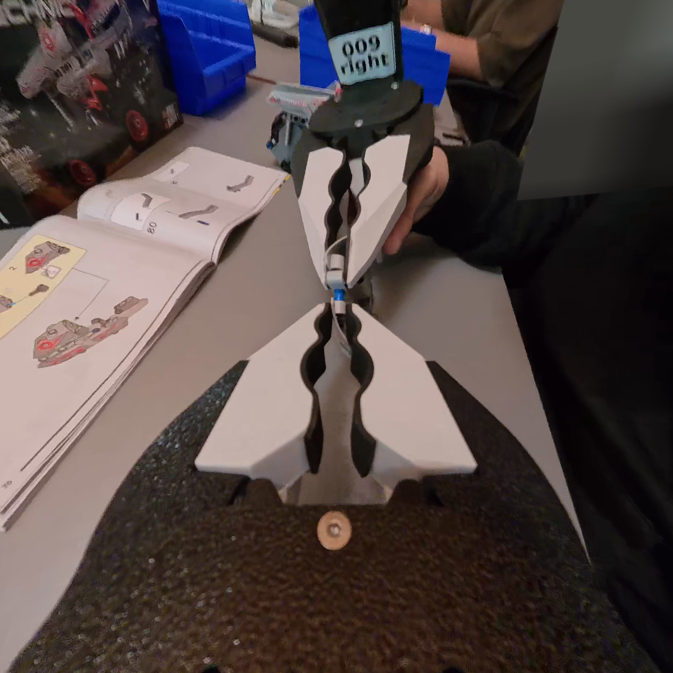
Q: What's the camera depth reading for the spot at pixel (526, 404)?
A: 22 centimetres
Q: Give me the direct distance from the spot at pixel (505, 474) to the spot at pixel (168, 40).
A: 54 centimetres
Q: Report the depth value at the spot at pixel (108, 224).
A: 24 centimetres
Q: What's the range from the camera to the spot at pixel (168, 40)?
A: 34 centimetres
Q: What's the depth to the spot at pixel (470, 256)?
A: 31 centimetres
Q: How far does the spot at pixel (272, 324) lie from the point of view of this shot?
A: 22 centimetres
